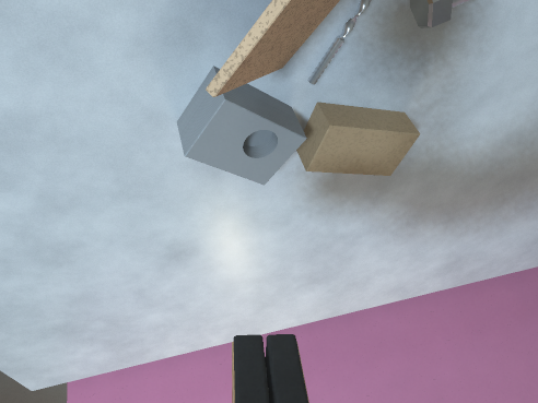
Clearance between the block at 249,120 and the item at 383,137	1.7 cm
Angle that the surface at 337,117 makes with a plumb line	0 degrees
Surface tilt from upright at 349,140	90 degrees
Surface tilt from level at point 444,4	1 degree
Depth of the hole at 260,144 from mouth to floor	1.2 cm
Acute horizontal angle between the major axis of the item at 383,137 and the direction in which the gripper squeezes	15 degrees
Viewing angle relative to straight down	51 degrees
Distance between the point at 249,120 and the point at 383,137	10.3 cm
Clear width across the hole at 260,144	2.2 cm
